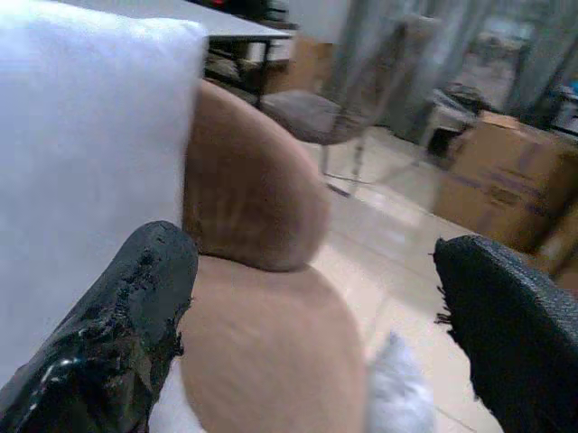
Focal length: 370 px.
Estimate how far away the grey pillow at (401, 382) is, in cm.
64.6
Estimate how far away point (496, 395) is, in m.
0.08
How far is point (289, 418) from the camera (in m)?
0.50
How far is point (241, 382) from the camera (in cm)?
51.7
